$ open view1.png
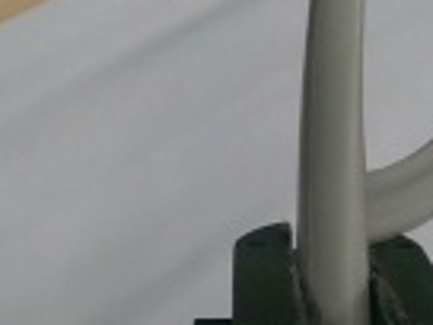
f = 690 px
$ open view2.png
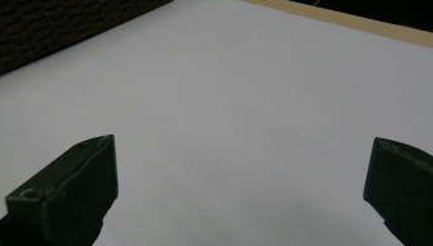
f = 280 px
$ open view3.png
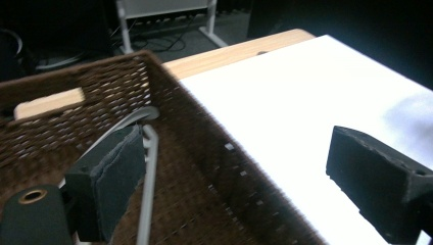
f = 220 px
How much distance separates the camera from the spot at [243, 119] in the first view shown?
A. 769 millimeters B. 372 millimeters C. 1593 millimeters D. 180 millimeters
B
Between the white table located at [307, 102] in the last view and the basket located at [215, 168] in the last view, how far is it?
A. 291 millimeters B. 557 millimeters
A
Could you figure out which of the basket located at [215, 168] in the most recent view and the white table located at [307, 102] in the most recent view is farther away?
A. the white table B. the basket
A
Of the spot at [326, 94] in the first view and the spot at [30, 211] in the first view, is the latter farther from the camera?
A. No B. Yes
B
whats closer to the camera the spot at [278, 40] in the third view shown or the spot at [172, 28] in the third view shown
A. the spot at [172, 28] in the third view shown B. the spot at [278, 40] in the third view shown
B
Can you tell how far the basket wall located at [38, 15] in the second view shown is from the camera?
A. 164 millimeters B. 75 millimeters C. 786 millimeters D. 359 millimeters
D
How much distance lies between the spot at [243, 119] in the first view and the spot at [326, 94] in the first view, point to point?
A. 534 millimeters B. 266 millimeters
B
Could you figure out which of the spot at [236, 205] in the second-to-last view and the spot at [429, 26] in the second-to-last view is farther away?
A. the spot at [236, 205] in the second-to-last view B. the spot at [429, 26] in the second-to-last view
B
